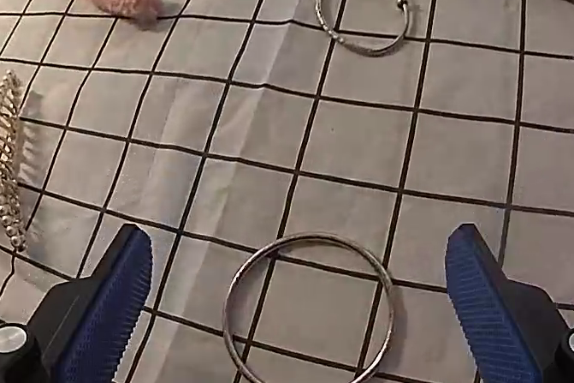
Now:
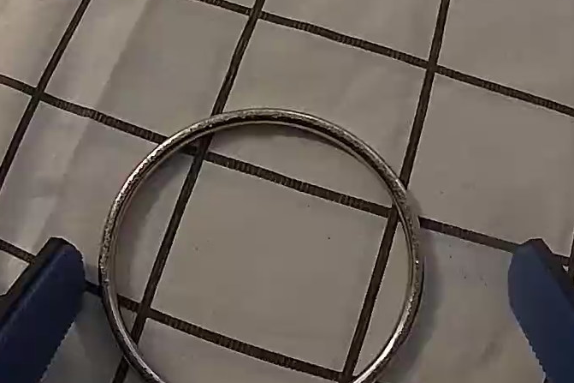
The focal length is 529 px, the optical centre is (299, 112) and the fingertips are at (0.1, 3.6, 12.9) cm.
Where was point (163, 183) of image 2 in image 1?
[255, 275]
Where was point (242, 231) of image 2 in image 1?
[299, 296]
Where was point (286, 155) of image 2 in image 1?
[319, 255]
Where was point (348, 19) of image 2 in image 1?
[349, 168]
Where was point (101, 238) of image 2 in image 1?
[223, 307]
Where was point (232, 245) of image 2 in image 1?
[294, 304]
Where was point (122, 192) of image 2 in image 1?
[233, 282]
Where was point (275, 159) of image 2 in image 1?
[313, 258]
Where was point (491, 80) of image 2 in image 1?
[438, 193]
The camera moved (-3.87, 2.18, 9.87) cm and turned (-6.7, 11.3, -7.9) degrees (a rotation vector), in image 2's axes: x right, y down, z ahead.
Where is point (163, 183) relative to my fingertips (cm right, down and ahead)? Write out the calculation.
Same point in image 1: (255, 275)
Lens distortion: small
Corrected for the turn = (255, 275) rotated by (6.7, -11.3, 7.9) degrees = (131, 200)
Parallax in x = 131 - 163 = -32 px
Pixels from centre = 131 - 299 = -168 px
Depth = (focal length · move right - pixels from centre · move ahead) / parallax = (529 · (-3.87) - (-168) · 9.87) / (-32) = (-2047.23 - (-1658.16)) / (-32) = -389.07 / (-32) = 12.2 cm
Right of the camera = (x - centre x) · depth / focal length = (163 - 299) · 12.2 / 529 = -3.1 cm
Down from the camera = (y - centre y) · depth / focal length = (183 - 112) · 12.2 / 529 = 1.6 cm
From the fingertips = (right, down, depth) - fingertips = (-3.1, 1.6, 12.2) - (0.1, 3.6, 12.9) = (-3.2, -2.0, -0.7) cm
Between the fingers? no
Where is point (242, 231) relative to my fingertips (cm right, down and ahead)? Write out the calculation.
Same point in image 1: (299, 296)
Lens distortion: small
Corrected for the turn = (299, 296) rotated by (6.7, -11.3, 7.9) degrees = (174, 224)
Parallax in x = 174 - 242 = -68 px
Pixels from centre = 174 - 299 = -125 px
Depth = (focal length · move right - pixels from centre · move ahead) / parallax = (529 · (-3.87) - (-125) · 9.87) / (-68) = (-2047.23 - (-1233.75)) / (-68) = -813.48 / (-68) = 12.0 cm
Right of the camera = (x - centre x) · depth / focal length = (242 - 299) · 12.0 / 529 = -1.3 cm
Down from the camera = (y - centre y) · depth / focal length = (231 - 112) · 12.0 / 529 = 2.7 cm
From the fingertips = (right, down, depth) - fingertips = (-1.3, 2.7, 12.0) - (0.1, 3.6, 12.9) = (-1.4, -0.9, -0.9) cm
Between the fingers? maybe
